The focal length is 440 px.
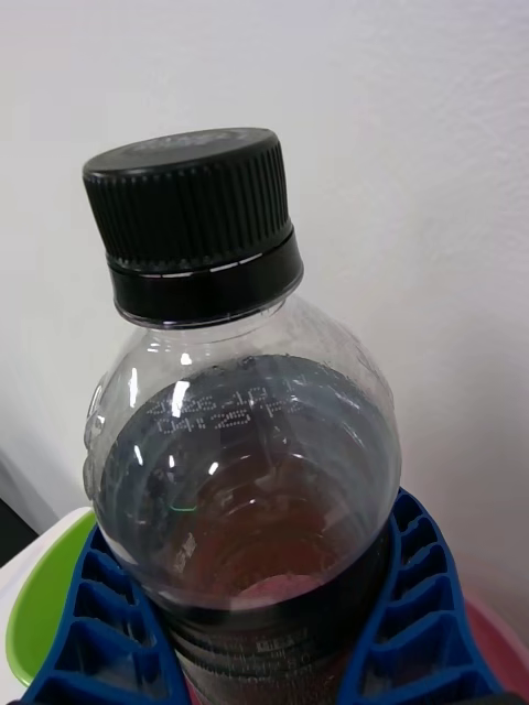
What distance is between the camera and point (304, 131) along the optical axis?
0.238 metres

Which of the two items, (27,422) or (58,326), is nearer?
(58,326)

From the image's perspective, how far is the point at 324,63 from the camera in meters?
0.215

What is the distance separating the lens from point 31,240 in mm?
459

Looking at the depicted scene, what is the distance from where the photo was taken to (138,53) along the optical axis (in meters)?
0.273

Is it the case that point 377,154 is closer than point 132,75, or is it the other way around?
point 377,154

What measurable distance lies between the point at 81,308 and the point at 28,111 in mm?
189

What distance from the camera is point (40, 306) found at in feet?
1.715

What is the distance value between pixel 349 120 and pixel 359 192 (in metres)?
0.036

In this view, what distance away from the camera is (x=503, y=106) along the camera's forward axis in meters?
0.183

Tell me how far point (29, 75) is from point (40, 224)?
0.447 ft

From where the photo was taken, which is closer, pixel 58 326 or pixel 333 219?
pixel 333 219

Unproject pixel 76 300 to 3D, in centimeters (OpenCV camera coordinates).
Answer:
(-19.7, -6.0, 46.4)

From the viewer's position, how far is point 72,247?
422 mm

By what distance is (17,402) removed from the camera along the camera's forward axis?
2.454 ft

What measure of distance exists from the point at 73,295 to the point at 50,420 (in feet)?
1.007

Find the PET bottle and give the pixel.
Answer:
(243, 441)

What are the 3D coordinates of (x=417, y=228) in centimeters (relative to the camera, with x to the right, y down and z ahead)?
(8.3, -6.7, 22.8)
